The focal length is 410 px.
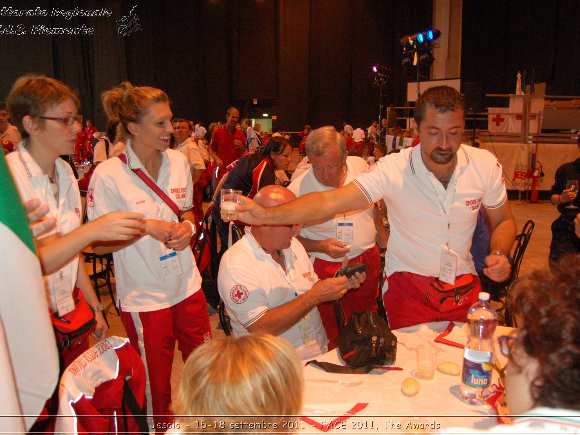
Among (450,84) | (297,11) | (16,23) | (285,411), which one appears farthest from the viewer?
(297,11)

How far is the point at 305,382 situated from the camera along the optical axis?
1.56 meters

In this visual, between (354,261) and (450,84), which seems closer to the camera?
(354,261)

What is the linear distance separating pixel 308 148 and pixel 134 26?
1759 cm

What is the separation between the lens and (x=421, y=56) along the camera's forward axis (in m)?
10.0

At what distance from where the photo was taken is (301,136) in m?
18.4

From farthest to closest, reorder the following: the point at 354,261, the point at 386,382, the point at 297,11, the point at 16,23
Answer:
1. the point at 297,11
2. the point at 16,23
3. the point at 354,261
4. the point at 386,382

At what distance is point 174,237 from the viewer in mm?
2100

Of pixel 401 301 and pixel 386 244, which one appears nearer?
pixel 401 301

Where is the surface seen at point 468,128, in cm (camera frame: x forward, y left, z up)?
(1358, -589, 293)

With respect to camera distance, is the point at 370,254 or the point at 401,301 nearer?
the point at 401,301

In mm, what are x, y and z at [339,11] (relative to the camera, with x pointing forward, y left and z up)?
(19985, -2414, 9958)

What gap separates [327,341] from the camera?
7.69 feet

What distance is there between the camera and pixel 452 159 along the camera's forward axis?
2.20 metres

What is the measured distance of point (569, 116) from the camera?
992 centimetres

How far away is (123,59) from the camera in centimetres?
1780

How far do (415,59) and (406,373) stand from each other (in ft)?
33.2

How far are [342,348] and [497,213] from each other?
4.24 ft

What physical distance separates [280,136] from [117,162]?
2.48 m

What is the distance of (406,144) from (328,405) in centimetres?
793

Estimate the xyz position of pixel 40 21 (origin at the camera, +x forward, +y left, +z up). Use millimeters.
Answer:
(16968, 10118, 7958)

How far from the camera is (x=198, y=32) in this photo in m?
18.6

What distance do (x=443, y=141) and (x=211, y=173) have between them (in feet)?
21.6
